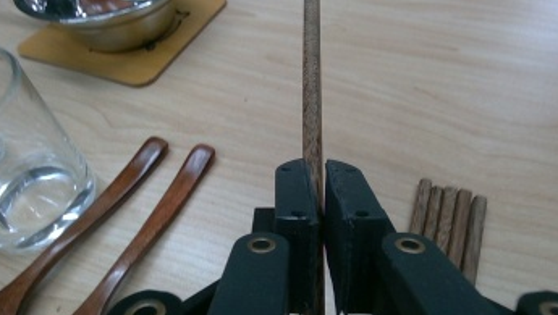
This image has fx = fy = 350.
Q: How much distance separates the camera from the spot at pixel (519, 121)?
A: The photo places the spot at pixel (519, 121) at a depth of 9.1 in.
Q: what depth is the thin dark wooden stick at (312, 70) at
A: In this image, the depth of the thin dark wooden stick at (312, 70) is roughly 5.2 in.
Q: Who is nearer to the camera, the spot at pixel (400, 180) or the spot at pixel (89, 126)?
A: The nearer to the camera, of the spot at pixel (400, 180) and the spot at pixel (89, 126), is the spot at pixel (400, 180).
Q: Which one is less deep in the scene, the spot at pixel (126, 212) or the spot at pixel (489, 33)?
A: Comparing the spot at pixel (126, 212) and the spot at pixel (489, 33), the smaller distance from the camera belongs to the spot at pixel (126, 212).
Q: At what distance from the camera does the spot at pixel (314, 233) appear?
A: The distance between the lens and the spot at pixel (314, 233) is 3.0 in.
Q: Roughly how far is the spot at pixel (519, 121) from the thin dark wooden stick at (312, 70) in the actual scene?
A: The distance of the spot at pixel (519, 121) from the thin dark wooden stick at (312, 70) is about 7.0 in.
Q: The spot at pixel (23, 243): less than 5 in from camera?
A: No
